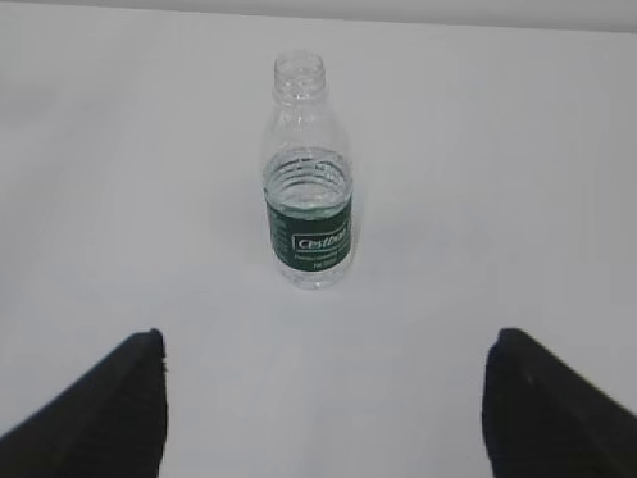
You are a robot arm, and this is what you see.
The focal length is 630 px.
farther from viewpoint the point at <271, 300> vs the bottle at <308, 173>: the point at <271, 300>
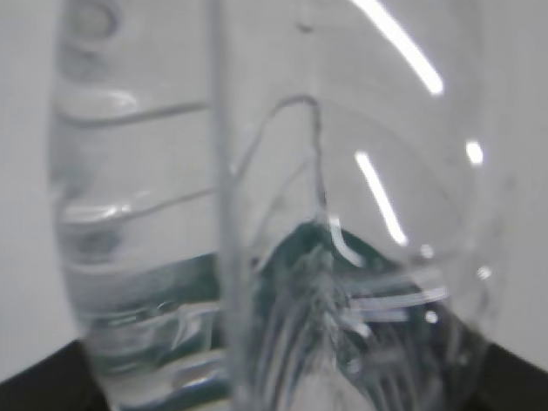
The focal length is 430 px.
farther from viewpoint the point at <14, 310> vs the point at <539, 21>: the point at <539, 21>
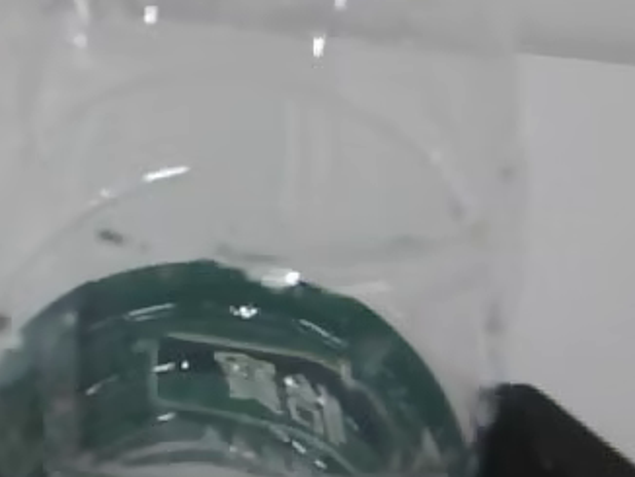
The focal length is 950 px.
farther from viewpoint the point at <530, 361> vs the point at <380, 30>: the point at <380, 30>
